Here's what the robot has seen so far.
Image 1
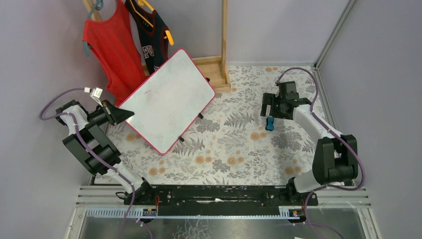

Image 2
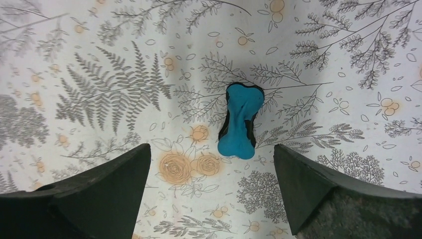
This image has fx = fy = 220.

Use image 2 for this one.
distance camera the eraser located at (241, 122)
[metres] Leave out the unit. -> 0.205
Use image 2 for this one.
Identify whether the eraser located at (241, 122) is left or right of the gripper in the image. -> right
